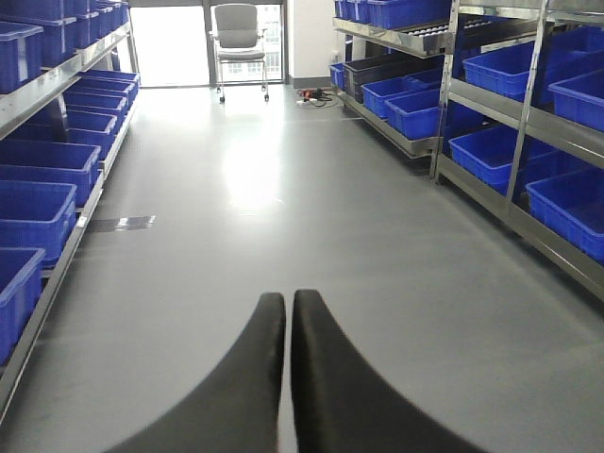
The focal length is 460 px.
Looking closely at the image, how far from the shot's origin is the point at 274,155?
3137mm

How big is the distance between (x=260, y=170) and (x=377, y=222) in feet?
3.11

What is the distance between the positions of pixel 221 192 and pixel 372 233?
3.037 ft

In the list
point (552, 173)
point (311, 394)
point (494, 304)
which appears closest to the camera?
point (311, 394)

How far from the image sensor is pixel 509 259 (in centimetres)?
188.4

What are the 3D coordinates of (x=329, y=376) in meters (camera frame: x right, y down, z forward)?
(0.006, 0.028, 0.079)

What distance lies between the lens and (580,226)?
61.79 inches

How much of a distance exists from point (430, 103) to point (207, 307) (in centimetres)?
200.3

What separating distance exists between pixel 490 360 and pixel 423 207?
3.450 feet

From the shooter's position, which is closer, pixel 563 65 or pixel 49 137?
pixel 563 65

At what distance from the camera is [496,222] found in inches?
85.33

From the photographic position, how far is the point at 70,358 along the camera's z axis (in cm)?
144.3

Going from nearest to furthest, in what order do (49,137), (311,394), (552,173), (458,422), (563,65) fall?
1. (311,394)
2. (458,422)
3. (563,65)
4. (552,173)
5. (49,137)

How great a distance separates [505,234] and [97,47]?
225.9 cm

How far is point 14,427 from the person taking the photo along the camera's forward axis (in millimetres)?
1207

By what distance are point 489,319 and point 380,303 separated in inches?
13.90

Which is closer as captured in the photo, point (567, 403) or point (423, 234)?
point (567, 403)

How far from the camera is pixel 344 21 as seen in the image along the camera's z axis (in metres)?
3.66

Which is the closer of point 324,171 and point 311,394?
point 311,394

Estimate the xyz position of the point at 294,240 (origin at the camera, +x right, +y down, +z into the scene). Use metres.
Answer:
(0.017, 0.150, 2.079)

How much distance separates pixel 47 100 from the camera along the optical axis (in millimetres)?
1630

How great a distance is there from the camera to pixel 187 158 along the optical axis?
3131 millimetres

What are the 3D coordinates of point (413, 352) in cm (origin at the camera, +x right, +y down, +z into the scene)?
(37.4, 44.4, 142.9)
